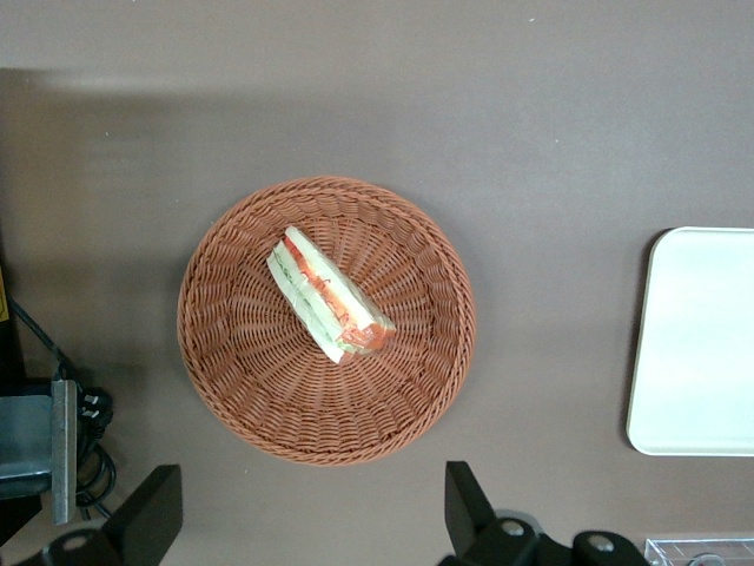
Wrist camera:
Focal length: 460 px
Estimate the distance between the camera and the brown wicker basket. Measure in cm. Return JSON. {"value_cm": 49.5}
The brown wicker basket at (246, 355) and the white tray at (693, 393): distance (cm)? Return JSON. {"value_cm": 50.8}
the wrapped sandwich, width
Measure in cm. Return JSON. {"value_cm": 5.4}
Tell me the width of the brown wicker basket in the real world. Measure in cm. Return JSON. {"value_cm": 28.9}
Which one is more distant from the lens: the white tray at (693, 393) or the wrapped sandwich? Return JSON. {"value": "white tray"}
